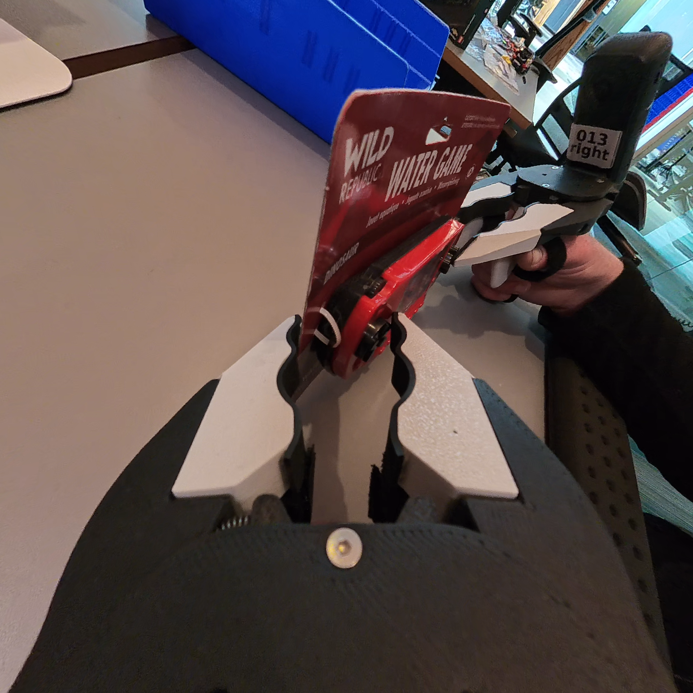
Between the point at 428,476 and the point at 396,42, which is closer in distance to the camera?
the point at 428,476

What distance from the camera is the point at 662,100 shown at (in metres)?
2.822

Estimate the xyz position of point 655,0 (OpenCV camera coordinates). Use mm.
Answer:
(3954, -4424, 3718)

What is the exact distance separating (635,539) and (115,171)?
19.42 inches

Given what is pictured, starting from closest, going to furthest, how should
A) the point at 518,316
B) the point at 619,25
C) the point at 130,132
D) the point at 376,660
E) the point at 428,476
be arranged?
the point at 376,660, the point at 428,476, the point at 130,132, the point at 518,316, the point at 619,25

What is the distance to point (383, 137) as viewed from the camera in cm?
8.6

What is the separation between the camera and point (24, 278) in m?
0.160

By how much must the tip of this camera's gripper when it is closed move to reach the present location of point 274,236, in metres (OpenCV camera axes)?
(-0.061, -0.077, 0.093)

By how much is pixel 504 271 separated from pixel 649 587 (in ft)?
0.871

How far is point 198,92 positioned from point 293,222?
16.7 centimetres

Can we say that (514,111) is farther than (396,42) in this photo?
Yes

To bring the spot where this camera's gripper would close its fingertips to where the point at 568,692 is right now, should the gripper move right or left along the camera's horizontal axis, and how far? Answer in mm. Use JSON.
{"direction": "right", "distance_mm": 27}

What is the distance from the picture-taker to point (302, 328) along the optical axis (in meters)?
0.114

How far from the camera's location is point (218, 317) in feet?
0.643

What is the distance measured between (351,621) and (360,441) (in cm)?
16.1

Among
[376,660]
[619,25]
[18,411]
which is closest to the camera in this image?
[376,660]

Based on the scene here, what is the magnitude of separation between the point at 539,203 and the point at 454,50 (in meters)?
1.387

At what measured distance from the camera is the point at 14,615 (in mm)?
112

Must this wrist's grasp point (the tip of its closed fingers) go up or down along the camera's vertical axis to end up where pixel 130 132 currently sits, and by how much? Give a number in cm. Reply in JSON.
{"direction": "up", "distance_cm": 15.4}

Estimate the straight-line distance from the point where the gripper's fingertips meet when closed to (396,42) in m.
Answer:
0.461

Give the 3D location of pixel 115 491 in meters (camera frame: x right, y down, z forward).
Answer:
(-0.049, 0.031, 0.062)

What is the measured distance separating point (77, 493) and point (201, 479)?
0.121 m

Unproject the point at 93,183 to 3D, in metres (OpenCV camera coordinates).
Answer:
(-0.173, -0.111, 0.199)

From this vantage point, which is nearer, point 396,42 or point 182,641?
point 182,641

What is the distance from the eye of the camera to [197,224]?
21.9 cm

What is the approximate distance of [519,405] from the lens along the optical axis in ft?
0.926

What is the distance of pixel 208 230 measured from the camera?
0.221 m
